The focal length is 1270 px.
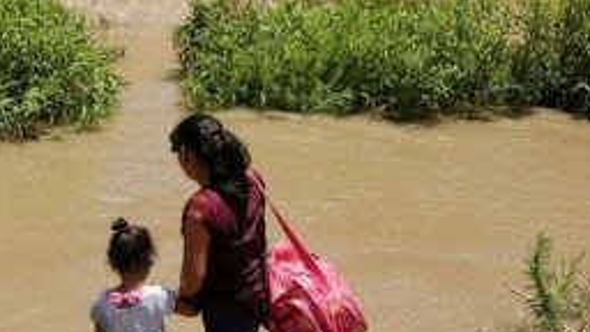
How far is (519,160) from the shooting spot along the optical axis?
1115 centimetres

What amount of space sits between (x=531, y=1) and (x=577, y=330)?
6.64 meters

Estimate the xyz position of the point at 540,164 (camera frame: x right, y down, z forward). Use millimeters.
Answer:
(2065, -17, 11062)

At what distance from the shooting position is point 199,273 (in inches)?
198

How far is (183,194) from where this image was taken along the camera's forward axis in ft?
32.2

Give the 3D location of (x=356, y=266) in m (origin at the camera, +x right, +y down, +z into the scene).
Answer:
(0.39, 0.65, 8.46)

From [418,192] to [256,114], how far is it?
2.33 meters

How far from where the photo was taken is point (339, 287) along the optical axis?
5.41m

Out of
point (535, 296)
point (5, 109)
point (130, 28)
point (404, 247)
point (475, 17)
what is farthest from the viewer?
point (130, 28)

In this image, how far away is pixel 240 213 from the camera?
5.07 m

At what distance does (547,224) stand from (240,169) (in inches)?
194

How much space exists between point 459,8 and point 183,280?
27.0 feet

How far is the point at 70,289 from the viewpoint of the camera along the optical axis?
7.82m

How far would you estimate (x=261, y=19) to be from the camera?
12.8 meters

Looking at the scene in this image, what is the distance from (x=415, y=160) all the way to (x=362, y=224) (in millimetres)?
1800

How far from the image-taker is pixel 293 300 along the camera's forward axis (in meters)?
5.26

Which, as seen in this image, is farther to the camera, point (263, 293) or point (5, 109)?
point (5, 109)

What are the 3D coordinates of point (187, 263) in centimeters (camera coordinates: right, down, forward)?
(-42, 39, 503)

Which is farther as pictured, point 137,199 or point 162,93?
point 162,93

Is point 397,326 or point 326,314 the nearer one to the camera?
point 326,314

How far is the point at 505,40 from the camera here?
506 inches

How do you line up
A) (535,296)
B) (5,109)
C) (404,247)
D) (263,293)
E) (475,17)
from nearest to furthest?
(263,293)
(535,296)
(404,247)
(5,109)
(475,17)

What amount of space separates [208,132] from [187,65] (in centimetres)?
840
